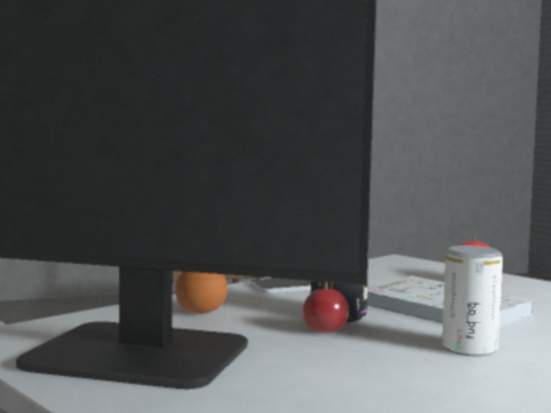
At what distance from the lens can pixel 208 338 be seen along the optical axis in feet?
2.747

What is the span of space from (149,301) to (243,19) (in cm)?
33.1

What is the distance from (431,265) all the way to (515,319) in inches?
15.46

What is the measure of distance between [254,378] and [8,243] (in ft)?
1.090

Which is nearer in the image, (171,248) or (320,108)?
(320,108)

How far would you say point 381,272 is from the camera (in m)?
1.290

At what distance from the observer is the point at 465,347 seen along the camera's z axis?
2.662 feet

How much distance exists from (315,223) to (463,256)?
0.195m

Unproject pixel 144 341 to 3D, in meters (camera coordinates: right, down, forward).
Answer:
(-0.149, 0.153, 0.806)

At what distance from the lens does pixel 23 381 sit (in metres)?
0.718

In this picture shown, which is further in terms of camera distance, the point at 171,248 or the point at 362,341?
the point at 362,341

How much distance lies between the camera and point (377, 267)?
1.340m

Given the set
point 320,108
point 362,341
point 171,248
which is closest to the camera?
point 320,108

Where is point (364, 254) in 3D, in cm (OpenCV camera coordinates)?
(9.2, 4.9, 72.1)

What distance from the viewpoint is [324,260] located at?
73.2 cm

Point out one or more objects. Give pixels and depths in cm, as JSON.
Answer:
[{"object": "monitor", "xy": [157, 144], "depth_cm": 76.7}, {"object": "can", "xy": [472, 300], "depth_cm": 80.3}]

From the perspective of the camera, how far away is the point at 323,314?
2.870 ft

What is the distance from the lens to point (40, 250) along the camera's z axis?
0.818m
